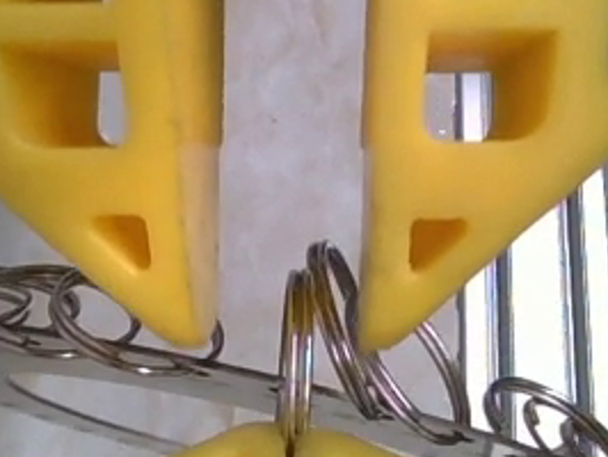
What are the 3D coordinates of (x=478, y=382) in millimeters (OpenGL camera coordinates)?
(65, -57, -344)

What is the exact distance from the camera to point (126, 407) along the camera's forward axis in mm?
333

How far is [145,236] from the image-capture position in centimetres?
8.9

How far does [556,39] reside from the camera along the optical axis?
0.07 m

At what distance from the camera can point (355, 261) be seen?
0.35 m

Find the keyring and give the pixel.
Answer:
(76, 348)

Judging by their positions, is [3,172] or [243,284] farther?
[243,284]

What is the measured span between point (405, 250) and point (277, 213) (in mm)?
273

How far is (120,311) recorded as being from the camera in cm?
34.2

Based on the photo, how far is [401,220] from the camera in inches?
3.16

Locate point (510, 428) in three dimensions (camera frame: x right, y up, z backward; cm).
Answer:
(7.6, -7.3, -33.9)

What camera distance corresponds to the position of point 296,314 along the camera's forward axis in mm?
106

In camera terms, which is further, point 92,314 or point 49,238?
point 92,314

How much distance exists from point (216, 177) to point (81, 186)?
20 mm

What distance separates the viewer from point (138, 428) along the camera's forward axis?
331 mm

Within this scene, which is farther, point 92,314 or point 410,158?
point 92,314

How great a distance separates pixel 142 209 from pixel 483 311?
0.28 m
